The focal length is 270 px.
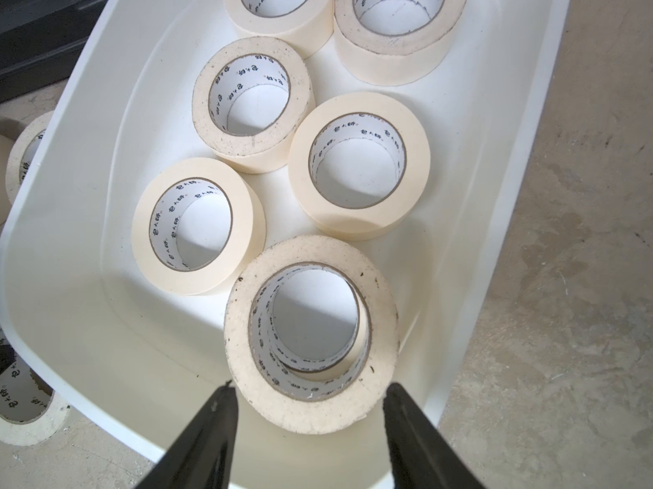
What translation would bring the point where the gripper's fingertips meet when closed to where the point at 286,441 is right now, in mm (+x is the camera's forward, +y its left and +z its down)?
(97, 22, 79)

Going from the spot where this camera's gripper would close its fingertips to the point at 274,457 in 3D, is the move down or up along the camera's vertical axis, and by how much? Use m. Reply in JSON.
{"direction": "down", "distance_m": 0.078}

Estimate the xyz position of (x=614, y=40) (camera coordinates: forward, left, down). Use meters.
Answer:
(0.271, -0.261, -0.174)

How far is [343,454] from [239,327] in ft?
0.33

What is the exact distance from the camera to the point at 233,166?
0.26 meters

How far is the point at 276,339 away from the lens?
0.24m

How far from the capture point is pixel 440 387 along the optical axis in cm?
15.1

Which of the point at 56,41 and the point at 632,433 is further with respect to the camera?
the point at 56,41

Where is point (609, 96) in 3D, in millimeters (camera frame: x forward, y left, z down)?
(263, -249, -123)

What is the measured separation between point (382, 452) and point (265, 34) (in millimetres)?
328

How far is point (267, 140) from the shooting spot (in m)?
0.24

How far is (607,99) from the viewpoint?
26.2cm

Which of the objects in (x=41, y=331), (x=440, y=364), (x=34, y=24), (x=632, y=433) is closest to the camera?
(x=440, y=364)

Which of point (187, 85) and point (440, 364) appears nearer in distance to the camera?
point (440, 364)

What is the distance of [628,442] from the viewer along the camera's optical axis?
22.0 cm

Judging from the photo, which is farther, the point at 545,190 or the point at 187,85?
the point at 187,85

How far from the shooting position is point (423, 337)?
18.9 cm

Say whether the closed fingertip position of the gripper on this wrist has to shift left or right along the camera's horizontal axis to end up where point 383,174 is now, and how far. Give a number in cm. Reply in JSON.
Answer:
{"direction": "right", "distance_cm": 5.9}

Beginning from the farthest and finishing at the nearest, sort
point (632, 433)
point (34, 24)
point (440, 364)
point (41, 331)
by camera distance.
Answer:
1. point (34, 24)
2. point (632, 433)
3. point (41, 331)
4. point (440, 364)

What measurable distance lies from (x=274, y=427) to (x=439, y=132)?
275 millimetres

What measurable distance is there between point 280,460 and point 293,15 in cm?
34.3

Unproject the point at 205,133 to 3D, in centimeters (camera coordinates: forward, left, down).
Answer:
(24.6, 11.2, -9.6)

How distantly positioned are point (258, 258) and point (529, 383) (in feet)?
0.76

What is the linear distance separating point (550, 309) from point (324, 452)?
20.7 centimetres

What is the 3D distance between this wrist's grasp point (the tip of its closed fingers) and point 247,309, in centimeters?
9.9

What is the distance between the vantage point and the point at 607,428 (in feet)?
0.73

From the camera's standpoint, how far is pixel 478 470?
22.4 cm
